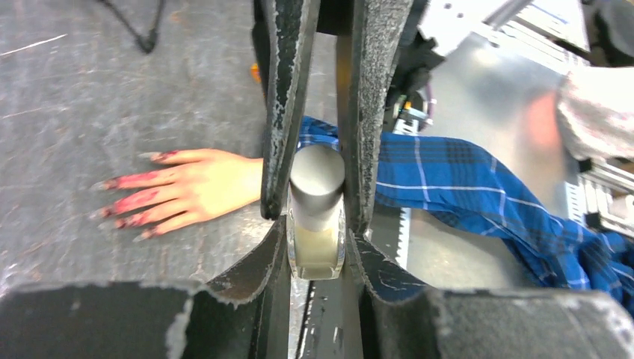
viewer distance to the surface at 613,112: 56.7 cm
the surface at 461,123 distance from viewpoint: 57.7 cm
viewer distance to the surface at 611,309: 3.3 cm
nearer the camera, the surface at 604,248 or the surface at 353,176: The surface at 353,176
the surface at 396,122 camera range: 53.0 cm
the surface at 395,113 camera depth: 52.1 cm
